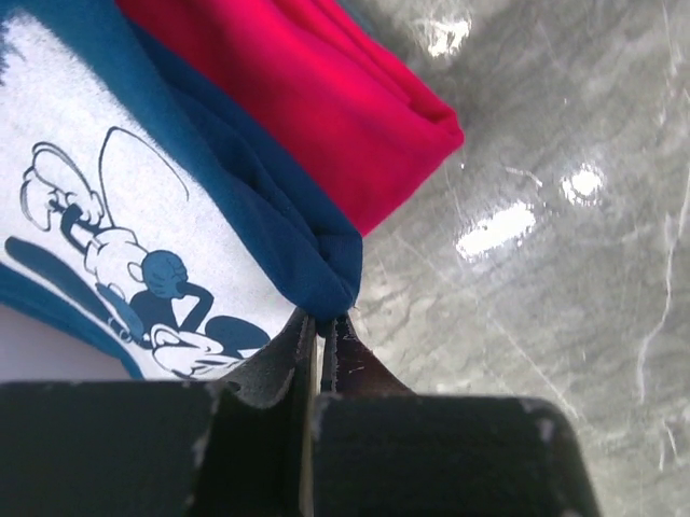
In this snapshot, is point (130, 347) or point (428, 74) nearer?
point (428, 74)

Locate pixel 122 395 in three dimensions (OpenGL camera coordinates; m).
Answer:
(-0.018, -0.011, -0.033)

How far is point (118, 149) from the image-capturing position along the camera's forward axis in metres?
0.14

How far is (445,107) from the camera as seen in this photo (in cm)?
14.4

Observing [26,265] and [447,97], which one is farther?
[26,265]

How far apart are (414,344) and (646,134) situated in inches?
6.08

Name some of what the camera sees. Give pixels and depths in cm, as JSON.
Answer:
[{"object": "folded red-pink t-shirt", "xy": [323, 97], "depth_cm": 13.8}, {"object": "folded navy blue t-shirt", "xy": [232, 205], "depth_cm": 12.5}]

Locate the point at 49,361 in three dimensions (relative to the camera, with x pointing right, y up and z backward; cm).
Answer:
(-19.5, -6.6, -27.6)

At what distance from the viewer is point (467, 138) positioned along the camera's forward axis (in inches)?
7.38

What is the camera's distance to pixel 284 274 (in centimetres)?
12.8

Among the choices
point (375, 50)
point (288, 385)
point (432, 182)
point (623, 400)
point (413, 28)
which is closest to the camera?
point (288, 385)

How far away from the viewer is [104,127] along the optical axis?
13.3cm

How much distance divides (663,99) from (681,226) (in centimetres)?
5.6

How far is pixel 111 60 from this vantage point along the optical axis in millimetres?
119

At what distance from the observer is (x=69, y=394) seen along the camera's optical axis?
33 millimetres

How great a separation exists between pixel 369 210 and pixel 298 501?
0.359ft

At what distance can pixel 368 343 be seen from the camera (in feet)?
0.86

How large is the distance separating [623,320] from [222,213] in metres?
0.20
